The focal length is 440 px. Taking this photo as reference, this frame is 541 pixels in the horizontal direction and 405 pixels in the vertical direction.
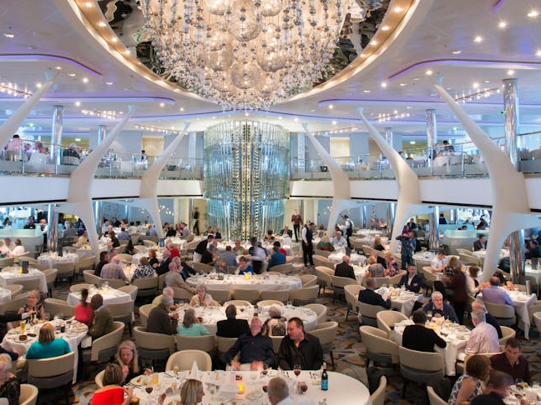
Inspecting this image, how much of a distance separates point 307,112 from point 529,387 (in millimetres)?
15970

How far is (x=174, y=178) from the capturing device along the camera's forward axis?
74.2 ft

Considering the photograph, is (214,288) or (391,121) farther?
(391,121)

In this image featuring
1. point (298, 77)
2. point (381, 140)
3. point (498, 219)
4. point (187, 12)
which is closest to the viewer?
point (187, 12)

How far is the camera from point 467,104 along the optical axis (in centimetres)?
1693

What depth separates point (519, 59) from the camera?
10795 millimetres

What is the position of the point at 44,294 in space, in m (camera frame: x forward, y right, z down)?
(10.40, -5.37, 2.19)

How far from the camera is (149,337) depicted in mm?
6292

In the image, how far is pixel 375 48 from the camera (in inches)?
412

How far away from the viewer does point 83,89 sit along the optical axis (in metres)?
14.7

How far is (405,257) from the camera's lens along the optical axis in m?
13.2

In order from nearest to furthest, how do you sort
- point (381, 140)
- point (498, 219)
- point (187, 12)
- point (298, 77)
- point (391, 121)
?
point (187, 12) < point (298, 77) < point (498, 219) < point (381, 140) < point (391, 121)

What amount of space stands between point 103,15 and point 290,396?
7599mm

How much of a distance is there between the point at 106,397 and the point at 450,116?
65.1 feet

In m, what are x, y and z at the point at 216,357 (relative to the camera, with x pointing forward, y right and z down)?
(6.80, -0.83, 2.39)

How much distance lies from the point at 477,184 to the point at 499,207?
1653mm

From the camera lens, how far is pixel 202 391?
390 cm

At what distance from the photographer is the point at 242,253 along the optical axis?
1373 centimetres

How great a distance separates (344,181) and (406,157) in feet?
13.2

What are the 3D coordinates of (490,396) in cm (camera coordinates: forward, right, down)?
(371, 184, 162)

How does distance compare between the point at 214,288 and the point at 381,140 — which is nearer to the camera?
the point at 214,288

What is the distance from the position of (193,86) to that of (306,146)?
1814cm

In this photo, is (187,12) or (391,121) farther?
(391,121)
